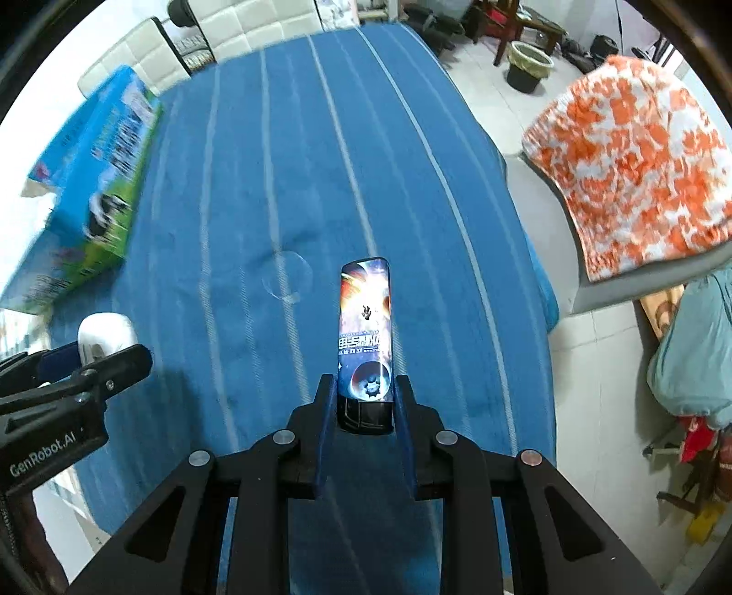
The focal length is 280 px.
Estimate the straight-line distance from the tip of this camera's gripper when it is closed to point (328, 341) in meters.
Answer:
0.05

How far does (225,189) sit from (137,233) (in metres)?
0.11

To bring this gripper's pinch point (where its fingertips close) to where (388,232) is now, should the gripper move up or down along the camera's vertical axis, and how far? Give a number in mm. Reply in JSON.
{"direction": "up", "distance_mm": 89}

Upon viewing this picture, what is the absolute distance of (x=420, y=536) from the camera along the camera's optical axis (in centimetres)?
14.7

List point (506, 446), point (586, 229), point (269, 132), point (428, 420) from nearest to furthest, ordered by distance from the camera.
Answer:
point (428, 420)
point (506, 446)
point (269, 132)
point (586, 229)

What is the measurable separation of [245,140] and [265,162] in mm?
46

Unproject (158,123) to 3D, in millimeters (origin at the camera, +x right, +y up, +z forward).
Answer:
(-275, 252, 240)

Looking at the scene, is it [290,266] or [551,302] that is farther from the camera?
[551,302]

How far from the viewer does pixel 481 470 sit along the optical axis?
0.201 ft

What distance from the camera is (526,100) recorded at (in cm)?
92.8

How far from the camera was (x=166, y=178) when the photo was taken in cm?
22.0

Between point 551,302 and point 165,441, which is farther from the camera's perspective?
point 551,302

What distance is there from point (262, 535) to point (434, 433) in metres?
0.06

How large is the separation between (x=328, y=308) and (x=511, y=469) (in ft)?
0.46

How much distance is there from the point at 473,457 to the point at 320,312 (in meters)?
0.13

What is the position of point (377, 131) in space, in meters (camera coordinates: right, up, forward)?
(0.015, 0.153, 0.205)

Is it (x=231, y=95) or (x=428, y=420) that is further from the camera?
(x=231, y=95)

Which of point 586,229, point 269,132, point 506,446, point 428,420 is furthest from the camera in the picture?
point 586,229

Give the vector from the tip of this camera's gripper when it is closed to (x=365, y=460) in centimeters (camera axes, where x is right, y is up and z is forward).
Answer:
(0.2, -6.0, 3.0)

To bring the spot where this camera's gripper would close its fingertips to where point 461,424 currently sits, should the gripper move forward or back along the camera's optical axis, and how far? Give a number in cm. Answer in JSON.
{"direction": "forward", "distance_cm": 3.4}

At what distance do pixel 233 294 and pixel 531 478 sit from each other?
20.1 centimetres

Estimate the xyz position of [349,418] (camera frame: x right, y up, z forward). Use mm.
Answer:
(-5, -47, 115)

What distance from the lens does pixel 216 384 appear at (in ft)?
0.59

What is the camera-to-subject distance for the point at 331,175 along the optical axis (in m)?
0.20

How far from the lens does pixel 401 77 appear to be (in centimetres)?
21.9

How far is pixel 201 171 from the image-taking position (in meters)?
0.21

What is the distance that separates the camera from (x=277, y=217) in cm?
19.2
